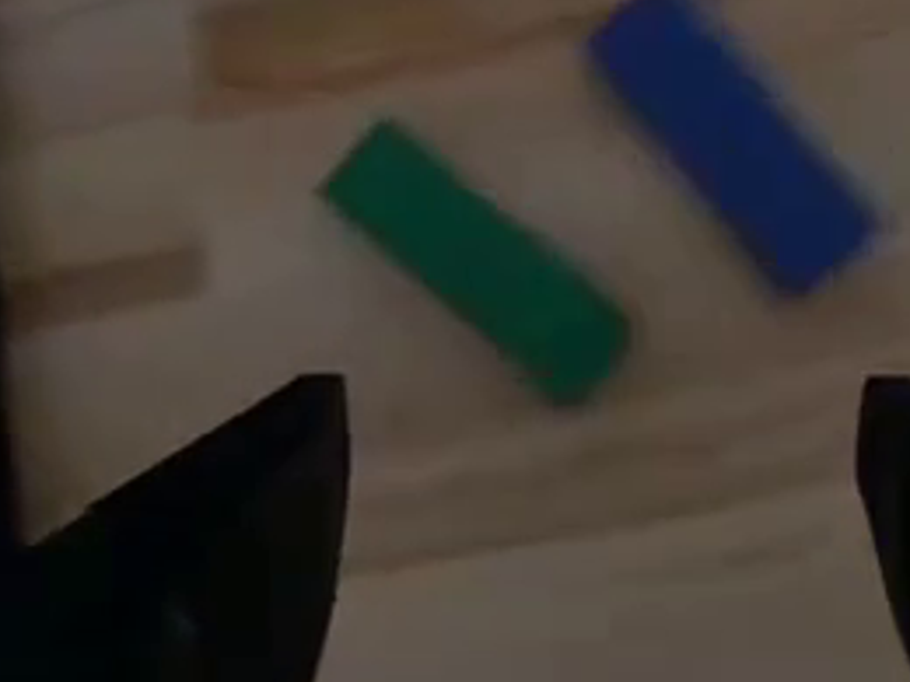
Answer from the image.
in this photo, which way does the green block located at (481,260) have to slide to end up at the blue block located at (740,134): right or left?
Right

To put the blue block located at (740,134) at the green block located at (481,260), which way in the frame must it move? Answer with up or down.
Down

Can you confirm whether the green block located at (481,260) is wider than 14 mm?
Yes

